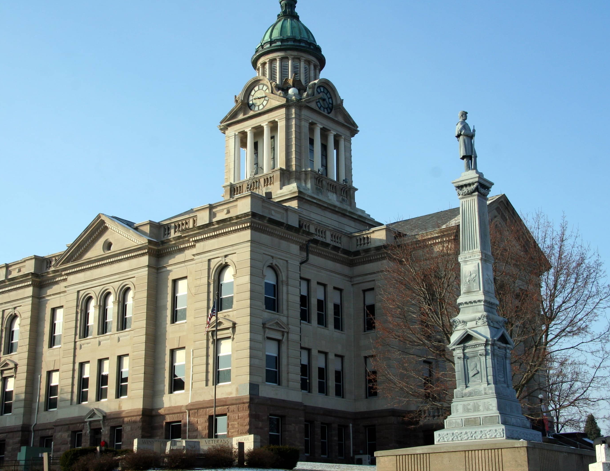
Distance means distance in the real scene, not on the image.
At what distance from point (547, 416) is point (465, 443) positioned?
43.1 feet

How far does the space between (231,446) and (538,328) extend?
1357cm

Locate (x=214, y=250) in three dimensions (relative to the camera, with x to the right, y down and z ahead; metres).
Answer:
(-4.36, 0.71, 41.10)

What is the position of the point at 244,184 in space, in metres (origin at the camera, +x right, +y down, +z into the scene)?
(-3.72, -3.17, 52.78)

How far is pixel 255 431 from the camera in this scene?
37.1 meters

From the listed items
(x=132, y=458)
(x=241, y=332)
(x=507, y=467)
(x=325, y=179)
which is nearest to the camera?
(x=507, y=467)

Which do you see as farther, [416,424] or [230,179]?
[230,179]

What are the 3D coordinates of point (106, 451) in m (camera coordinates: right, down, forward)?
(-7.83, 8.50, 33.64)

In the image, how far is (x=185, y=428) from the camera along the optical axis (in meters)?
39.7

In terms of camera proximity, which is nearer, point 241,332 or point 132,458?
point 132,458

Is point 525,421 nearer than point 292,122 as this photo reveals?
Yes

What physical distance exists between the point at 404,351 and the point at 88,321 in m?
17.2

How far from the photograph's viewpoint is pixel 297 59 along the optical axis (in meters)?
56.8

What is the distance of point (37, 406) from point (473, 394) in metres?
30.3

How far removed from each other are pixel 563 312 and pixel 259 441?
44.0ft

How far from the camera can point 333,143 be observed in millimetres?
54636

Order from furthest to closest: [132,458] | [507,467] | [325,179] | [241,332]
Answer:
[325,179] > [241,332] > [132,458] > [507,467]

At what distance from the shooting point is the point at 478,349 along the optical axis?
24262 millimetres

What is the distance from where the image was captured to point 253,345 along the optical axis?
1518 inches

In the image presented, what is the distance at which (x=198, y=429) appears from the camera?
38.9 m

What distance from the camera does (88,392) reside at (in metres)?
44.6

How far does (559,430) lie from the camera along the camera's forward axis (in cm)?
3760

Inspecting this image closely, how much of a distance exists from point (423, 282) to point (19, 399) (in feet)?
79.7
